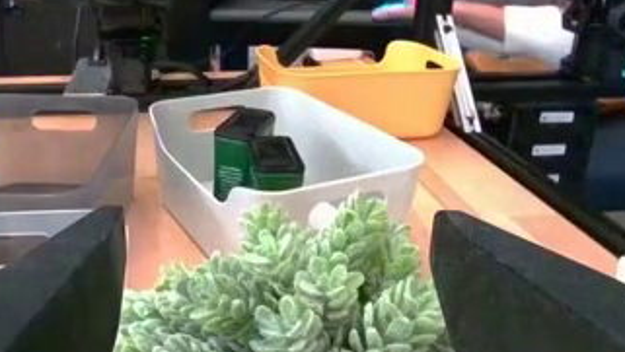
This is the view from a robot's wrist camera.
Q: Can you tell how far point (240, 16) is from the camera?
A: 104.9 cm
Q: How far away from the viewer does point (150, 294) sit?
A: 21.5 cm
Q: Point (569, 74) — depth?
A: 90.8 cm
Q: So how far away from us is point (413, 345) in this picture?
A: 17.3 cm
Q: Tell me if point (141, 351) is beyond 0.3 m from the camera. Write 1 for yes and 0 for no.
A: 0
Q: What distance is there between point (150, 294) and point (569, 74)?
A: 81.8 cm
